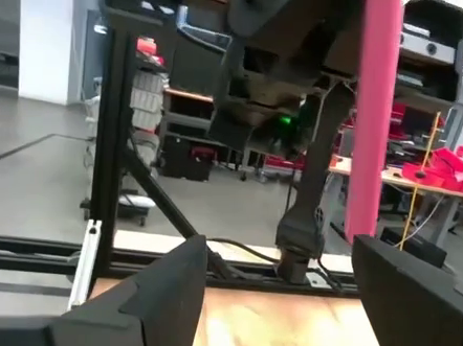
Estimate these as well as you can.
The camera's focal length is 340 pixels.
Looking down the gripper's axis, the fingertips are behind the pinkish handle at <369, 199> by 12 mm.
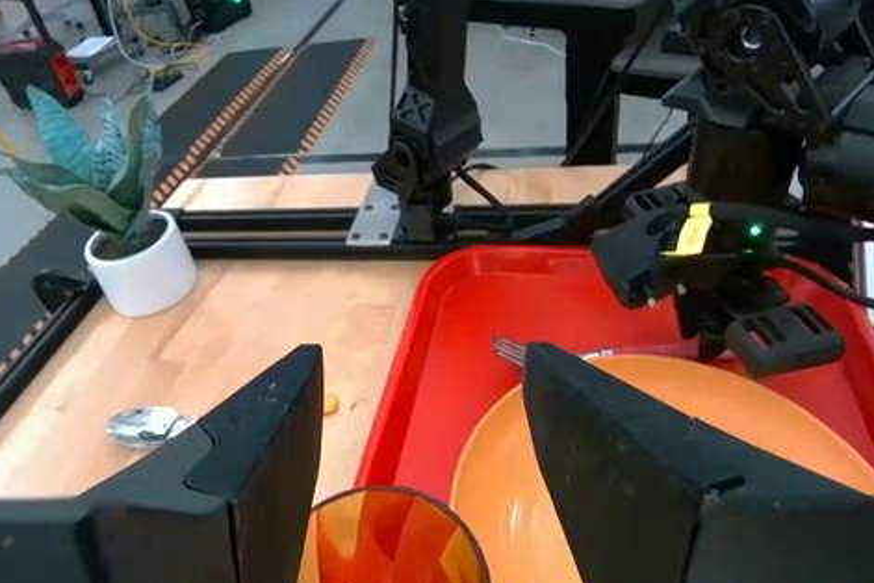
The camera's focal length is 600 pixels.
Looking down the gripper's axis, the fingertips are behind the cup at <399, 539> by 107 mm.
